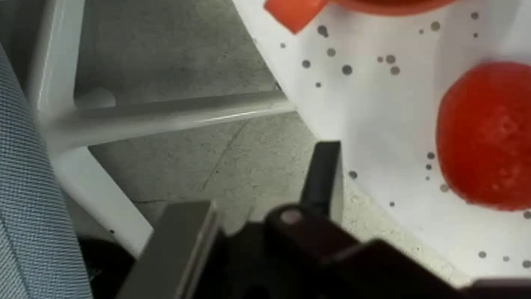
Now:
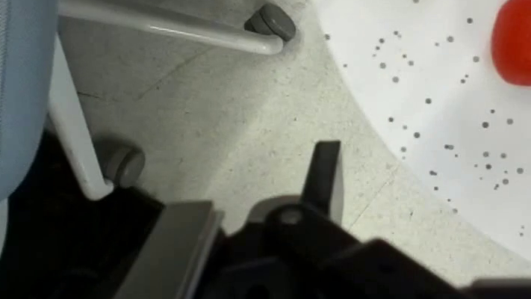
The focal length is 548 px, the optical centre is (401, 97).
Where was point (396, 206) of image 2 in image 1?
hidden
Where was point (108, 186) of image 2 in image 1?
hidden
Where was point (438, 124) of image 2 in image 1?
out of view
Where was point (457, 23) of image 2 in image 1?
hidden
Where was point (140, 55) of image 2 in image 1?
[187, 146]
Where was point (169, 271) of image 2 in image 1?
on the gripper
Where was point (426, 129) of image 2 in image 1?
out of view
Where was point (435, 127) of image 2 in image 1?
out of view
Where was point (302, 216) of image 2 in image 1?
on the gripper
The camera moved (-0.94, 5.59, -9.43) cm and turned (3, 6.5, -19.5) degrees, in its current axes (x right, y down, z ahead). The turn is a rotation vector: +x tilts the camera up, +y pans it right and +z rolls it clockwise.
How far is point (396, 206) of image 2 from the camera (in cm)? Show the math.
Match in image 1: hidden, so can't triangulate
Depth ≈ 91.0 cm
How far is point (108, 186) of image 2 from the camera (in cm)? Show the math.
Match in image 1: hidden, so can't triangulate
Depth ≈ 87.8 cm
